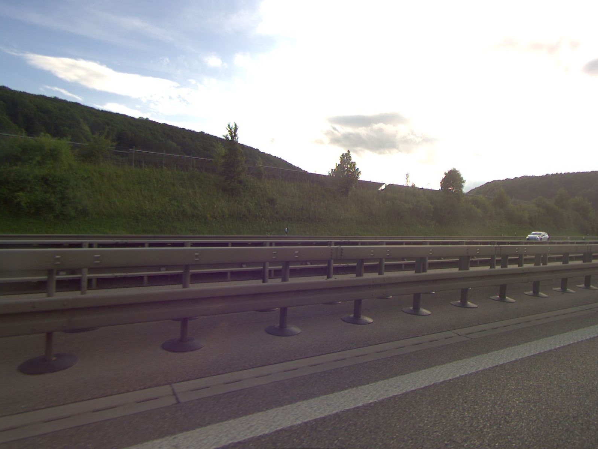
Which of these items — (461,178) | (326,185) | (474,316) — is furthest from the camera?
(461,178)

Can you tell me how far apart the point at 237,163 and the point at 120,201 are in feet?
37.1

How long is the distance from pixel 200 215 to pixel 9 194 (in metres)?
11.9

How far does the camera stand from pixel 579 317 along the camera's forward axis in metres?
6.14

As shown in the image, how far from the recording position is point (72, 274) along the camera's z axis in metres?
5.02

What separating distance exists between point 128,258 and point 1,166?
24950 millimetres

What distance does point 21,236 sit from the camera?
4.77 metres

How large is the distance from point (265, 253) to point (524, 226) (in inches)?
3046

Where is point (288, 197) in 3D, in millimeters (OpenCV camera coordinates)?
(-1014, -2639, 37476)

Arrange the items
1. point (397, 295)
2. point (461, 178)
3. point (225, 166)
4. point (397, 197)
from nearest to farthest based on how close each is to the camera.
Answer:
point (397, 295)
point (225, 166)
point (397, 197)
point (461, 178)

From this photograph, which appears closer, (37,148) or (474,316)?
(474,316)

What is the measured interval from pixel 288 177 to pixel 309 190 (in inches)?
116

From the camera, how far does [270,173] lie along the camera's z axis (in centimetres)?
4358

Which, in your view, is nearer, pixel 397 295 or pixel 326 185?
pixel 397 295

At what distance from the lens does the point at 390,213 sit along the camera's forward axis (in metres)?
44.9

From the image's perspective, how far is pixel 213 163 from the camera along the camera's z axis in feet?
128

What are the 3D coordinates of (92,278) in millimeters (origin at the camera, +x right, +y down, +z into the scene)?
(-2900, 735, 5276)

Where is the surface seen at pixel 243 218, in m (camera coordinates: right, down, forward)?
(-4.68, -0.51, 31.61)

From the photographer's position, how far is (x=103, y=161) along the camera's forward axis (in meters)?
31.1

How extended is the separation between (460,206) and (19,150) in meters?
51.5

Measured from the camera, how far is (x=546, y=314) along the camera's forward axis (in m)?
6.34

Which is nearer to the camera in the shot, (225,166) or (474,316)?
(474,316)

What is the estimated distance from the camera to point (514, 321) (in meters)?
5.83
